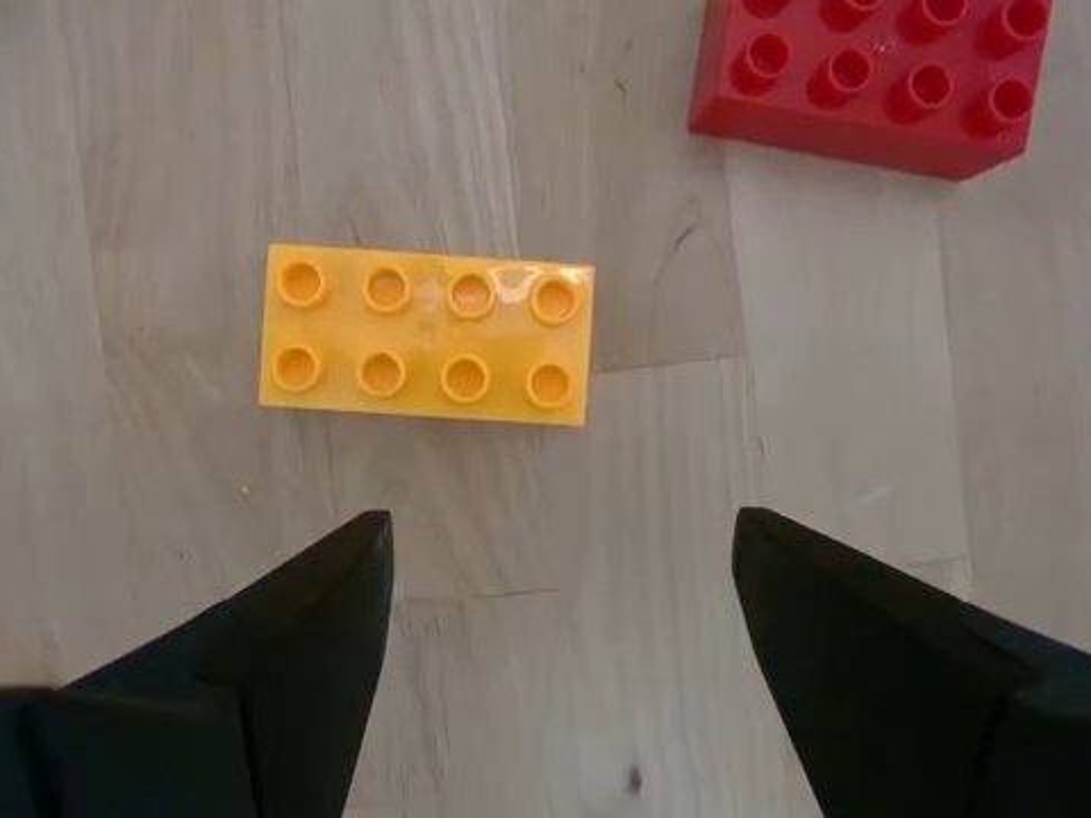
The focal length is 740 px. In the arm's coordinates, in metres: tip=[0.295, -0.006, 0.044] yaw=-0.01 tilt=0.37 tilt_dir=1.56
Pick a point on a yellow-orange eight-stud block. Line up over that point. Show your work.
Yellow-orange eight-stud block: pixel (426, 337)
Where the gripper would land: (534, 501)
Gap right in the image ≈ -0.022 m
Gap up in the image ≈ 0.034 m
Image right, in the arm's axes = (cos(yaw), sin(yaw)) = (cos(-0.01), sin(-0.01)) = (1.000, -0.010)
Image up, in the arm's axes = (-sin(yaw), cos(yaw)) = (0.010, 1.000)
Move = gap right * image right + gap up * image up = -0.022 * (1.000, -0.010) + 0.034 * (0.010, 1.000) = (-0.022, 0.034) m
New position = tip + move = (0.295, -0.006) + (-0.022, 0.034) = (0.273, 0.028) m
Length of the move = sqrt((-0.022)^2 + 0.034^2) = 0.040 m
Lined up before the move (within 0.02 m)? 0.040 >= 0.02, so no
